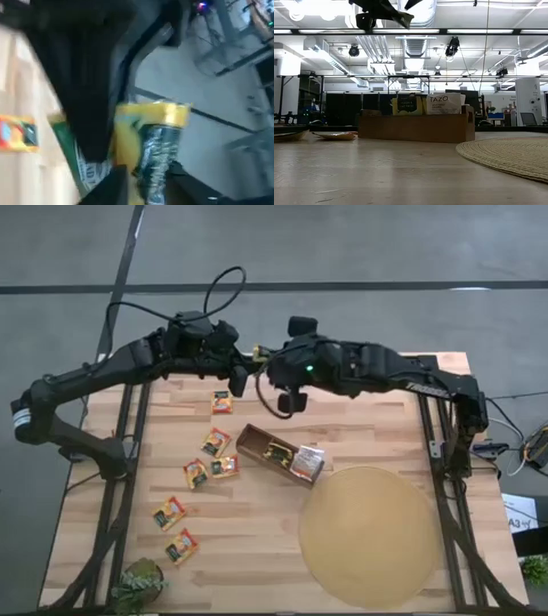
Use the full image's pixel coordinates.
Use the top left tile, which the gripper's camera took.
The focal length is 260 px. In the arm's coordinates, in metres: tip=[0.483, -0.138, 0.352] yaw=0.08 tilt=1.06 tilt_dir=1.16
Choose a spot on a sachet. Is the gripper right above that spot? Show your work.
Sachet: at (150, 155)
Where the gripper would land: (140, 181)
Gap right in the picture ≈ 0.001 m
Gap up in the picture ≈ 0.010 m
Picture right, in the arm's axes = (cos(yaw), sin(yaw)) = (cos(0.08), sin(0.08)) = (0.997, 0.080)
Picture up, in the arm's axes = (-sin(yaw), cos(yaw)) = (-0.080, 0.997)
Move = gap right * picture right + gap up * picture up = 0.001 * (0.997, 0.080) + 0.010 * (-0.080, 0.997) = (0.000, 0.010) m
New position = tip + move = (0.483, -0.138) + (0.000, 0.010) = (0.483, -0.128) m
Distance to move = sqrt(0.000^2 + 0.010^2) = 0.010 m
Lined up (within 0.02 m)? 0.010 < 0.02, so yes
